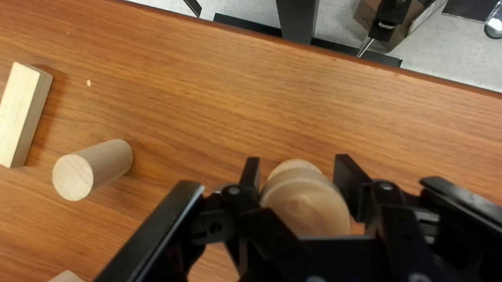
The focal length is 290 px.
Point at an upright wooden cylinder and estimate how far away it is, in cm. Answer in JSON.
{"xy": [92, 170], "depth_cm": 19.5}
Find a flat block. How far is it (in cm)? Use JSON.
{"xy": [19, 114], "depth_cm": 25.7}
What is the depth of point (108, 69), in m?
0.262
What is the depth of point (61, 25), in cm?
26.9
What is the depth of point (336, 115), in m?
0.230
